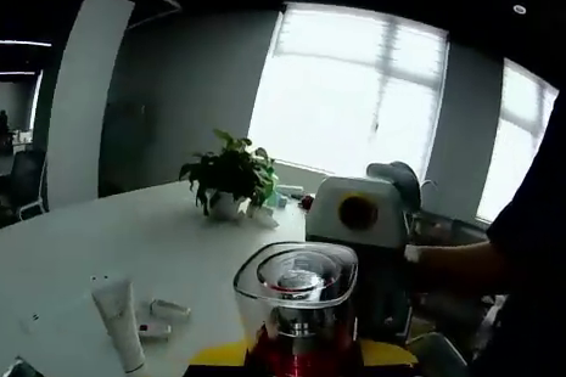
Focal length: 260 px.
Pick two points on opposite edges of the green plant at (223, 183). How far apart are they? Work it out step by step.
Physical size ≈ 30.5 cm
Edges: (203, 207), (252, 151)
Apparent size = sqrt((252 - 203)^2 + (207 - 151)^2) = 74 px
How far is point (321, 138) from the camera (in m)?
2.36
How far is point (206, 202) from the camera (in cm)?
96.9
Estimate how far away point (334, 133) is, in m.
2.32
